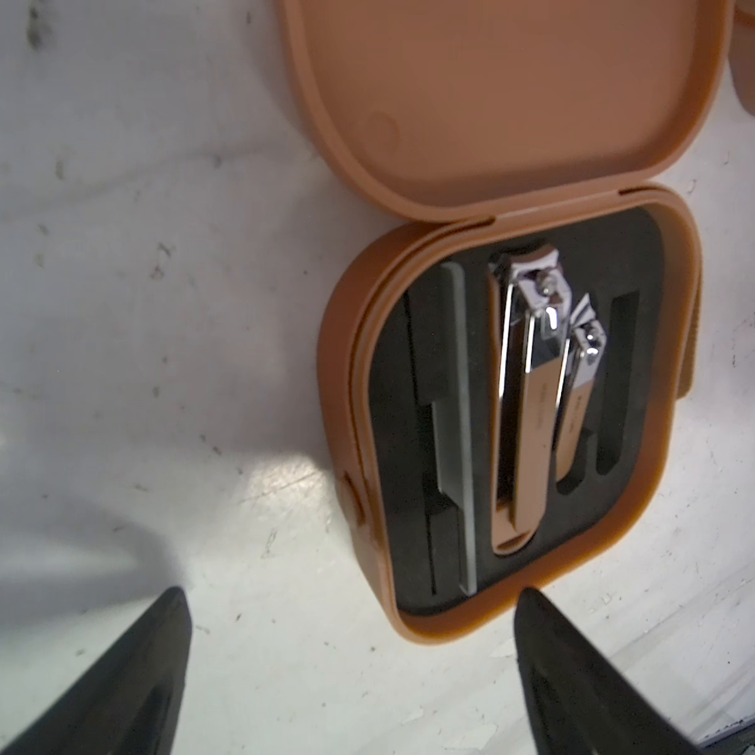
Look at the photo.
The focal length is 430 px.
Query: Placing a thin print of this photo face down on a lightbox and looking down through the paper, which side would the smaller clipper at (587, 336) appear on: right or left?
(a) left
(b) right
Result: a
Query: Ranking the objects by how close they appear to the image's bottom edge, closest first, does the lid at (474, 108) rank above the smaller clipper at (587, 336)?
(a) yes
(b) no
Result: b
